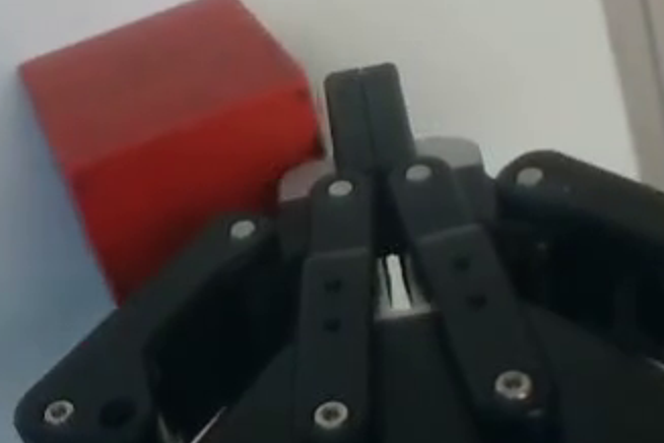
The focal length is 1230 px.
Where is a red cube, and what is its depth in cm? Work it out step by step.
Pixel: (175, 114)
Opposite edges: (68, 183), (305, 82)
Apparent size = sqrt((305 - 68)^2 + (183 - 82)^2) = 258 px
Actual size ≈ 4.6 cm
Depth = focal length * actual size / apparent size = 1230 * 4.6 / 258 = 21.9 cm
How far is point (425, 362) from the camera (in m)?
0.149
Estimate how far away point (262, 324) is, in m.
0.195
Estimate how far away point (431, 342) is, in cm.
15.2
